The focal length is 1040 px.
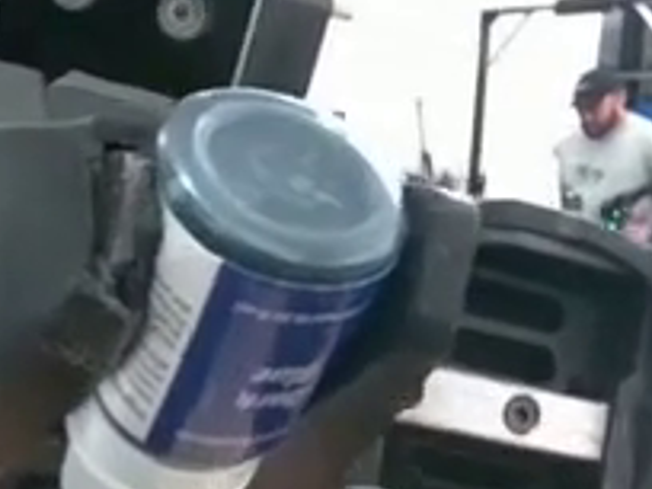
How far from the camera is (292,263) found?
74 millimetres

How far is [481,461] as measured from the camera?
6.33 inches

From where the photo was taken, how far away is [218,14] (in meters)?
0.17

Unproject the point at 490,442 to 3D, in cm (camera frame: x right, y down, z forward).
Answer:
(2.4, 3.0, 15.9)

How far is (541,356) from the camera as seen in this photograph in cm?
17.0

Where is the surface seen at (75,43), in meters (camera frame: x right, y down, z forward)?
(-0.039, -0.031, 0.161)

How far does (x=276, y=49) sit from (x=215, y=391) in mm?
105

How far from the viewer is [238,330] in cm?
7.6

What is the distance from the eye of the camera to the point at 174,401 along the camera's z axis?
0.263 ft

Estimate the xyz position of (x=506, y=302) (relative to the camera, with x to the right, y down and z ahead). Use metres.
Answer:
(0.027, 0.009, 0.170)

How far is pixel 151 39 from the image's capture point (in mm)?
166

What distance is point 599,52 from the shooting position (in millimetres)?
4806

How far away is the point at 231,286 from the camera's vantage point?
7.4 centimetres
